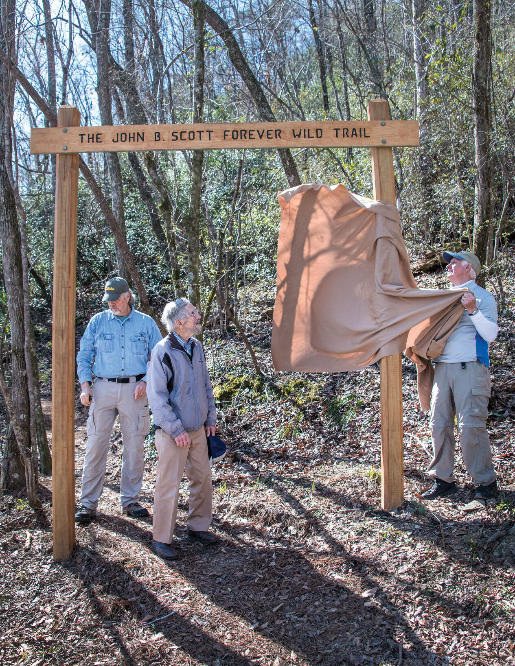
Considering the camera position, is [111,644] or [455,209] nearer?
[111,644]

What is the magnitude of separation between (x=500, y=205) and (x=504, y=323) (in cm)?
278

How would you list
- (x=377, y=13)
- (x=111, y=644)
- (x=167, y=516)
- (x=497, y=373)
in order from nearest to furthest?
(x=111, y=644) → (x=167, y=516) → (x=497, y=373) → (x=377, y=13)

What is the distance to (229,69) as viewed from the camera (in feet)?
41.5

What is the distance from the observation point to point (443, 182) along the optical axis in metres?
9.49

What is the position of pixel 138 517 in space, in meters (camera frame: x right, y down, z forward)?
(-1.16, 1.80, 5.01)

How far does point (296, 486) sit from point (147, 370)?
2210 mm

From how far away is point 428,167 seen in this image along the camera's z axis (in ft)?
33.2

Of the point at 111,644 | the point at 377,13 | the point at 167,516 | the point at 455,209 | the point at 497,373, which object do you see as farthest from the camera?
the point at 377,13

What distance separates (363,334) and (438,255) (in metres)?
6.05

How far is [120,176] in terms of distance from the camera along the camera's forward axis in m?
11.2

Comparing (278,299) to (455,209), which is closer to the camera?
(278,299)

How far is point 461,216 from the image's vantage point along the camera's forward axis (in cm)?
994

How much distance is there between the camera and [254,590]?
3854 mm

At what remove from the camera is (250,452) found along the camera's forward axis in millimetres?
6887

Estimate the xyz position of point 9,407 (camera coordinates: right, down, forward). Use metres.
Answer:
(-2.32, 0.70, 4.84)

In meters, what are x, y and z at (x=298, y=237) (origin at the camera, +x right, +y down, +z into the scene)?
(0.38, -0.89, 4.83)

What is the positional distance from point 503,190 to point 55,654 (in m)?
8.25

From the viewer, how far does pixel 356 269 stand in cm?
461

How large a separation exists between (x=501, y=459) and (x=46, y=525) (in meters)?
4.50

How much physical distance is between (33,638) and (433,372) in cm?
388

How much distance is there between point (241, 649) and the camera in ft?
10.6
